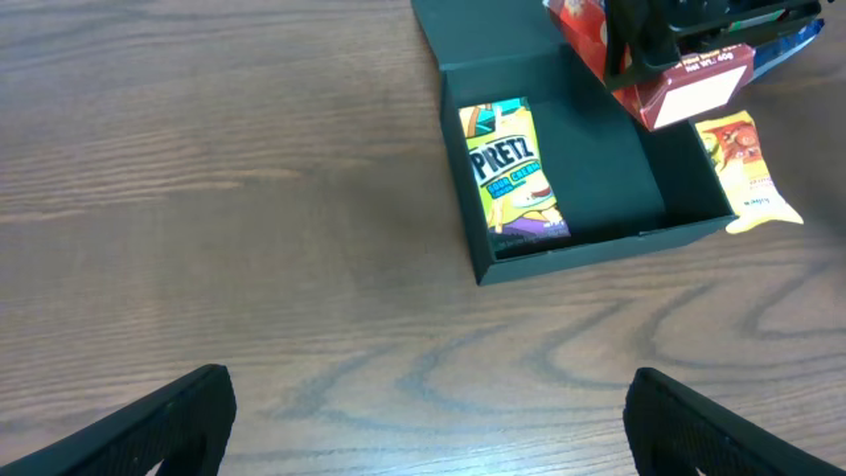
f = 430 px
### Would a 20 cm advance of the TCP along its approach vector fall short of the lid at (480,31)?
Yes

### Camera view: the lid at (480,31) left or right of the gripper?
Right

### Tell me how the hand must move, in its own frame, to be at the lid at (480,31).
Right 5.1 cm, up 7.0 cm, forward 38.4 cm

